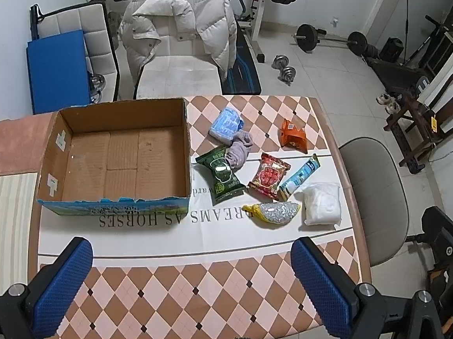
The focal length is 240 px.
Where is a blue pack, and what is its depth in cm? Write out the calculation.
Pixel: (225, 124)
Edges: (216, 117), (236, 132)
Apparent span = √((236 - 216)² + (132 - 117)²) = 25 px
Real span ≈ 6.8 cm
Distance from the camera = focal length × real span / apparent span = 240 × 6.8 / 25 = 65.3 cm
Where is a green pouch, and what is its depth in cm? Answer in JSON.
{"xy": [221, 174], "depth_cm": 55.8}
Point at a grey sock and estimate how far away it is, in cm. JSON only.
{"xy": [239, 151], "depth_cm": 59.3}
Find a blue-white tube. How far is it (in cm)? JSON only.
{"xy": [299, 173], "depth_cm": 58.8}
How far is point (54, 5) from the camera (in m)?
1.03
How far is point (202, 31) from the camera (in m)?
1.10
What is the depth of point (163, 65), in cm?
122.7
